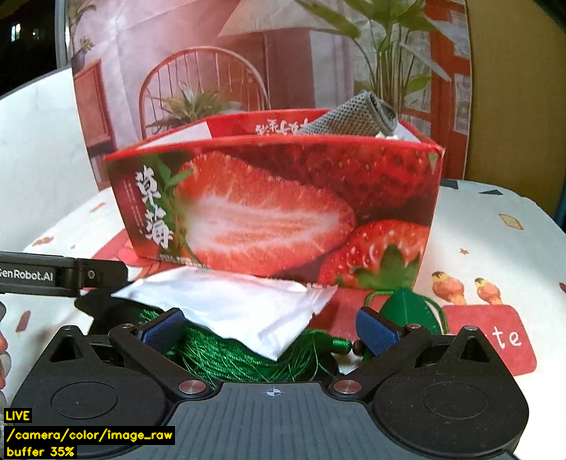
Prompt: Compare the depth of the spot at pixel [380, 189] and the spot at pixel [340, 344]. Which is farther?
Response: The spot at pixel [380, 189]

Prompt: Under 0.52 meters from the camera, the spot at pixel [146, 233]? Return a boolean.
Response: True

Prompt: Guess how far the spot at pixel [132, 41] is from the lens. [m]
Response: About 0.555 meters

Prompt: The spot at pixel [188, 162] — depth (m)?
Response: About 0.203 meters

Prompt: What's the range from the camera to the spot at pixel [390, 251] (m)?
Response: About 0.200 meters

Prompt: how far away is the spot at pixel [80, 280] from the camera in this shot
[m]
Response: About 0.134 meters

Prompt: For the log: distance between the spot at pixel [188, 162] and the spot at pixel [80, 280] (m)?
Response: About 0.124 meters

